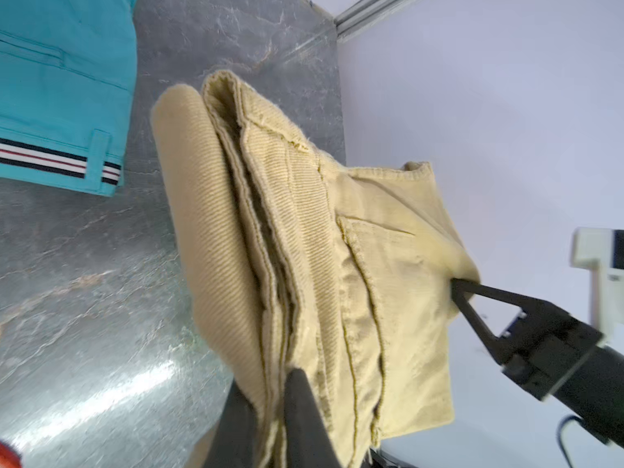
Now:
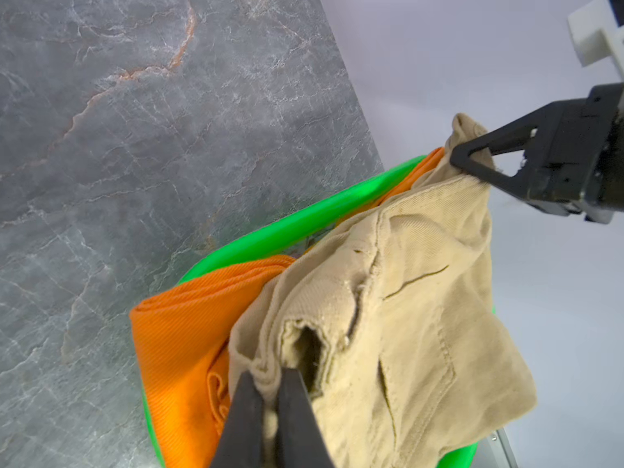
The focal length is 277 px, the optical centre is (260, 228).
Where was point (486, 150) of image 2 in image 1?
moved
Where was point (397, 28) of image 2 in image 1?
[377, 106]
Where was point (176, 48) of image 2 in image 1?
[258, 60]
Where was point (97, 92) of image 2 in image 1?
[217, 63]
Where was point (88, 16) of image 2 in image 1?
[224, 25]
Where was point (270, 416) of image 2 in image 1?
moved
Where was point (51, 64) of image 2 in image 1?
[203, 40]
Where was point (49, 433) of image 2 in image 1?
[149, 214]
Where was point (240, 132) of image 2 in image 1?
hidden
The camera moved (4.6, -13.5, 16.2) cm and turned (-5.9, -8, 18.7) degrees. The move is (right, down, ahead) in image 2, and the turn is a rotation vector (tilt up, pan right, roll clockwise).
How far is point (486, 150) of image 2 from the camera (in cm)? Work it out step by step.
Same point in image 1: it moved, so can't triangulate
Depth ≈ 23.1 cm
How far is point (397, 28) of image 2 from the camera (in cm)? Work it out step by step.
Same point in image 1: (377, 106)
Lens distortion: small, but non-square pixels can throw off triangulation
Depth ≈ 36.8 cm
